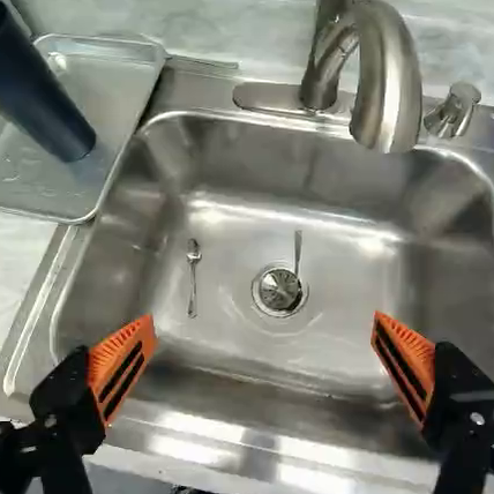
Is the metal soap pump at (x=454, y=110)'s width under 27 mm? No
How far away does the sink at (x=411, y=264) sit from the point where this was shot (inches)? About 20.7 in from the camera.
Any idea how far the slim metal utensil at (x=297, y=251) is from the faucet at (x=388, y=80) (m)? They're about 0.390 m apart.
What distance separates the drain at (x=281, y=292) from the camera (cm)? It's about 54.2 cm away.
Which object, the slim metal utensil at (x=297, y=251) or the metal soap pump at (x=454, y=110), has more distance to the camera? My answer is the slim metal utensil.
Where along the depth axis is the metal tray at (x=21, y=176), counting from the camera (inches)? Approximately 15.5 in.
